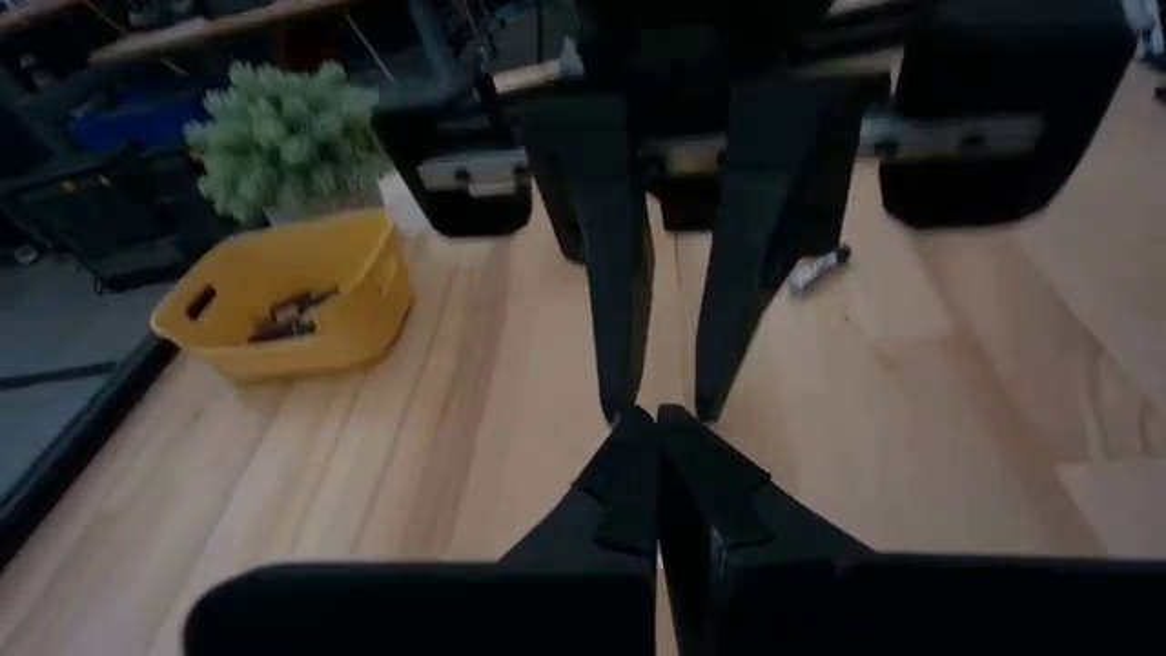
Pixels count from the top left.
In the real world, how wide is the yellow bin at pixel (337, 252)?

162 millimetres

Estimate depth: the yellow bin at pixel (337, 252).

423 millimetres

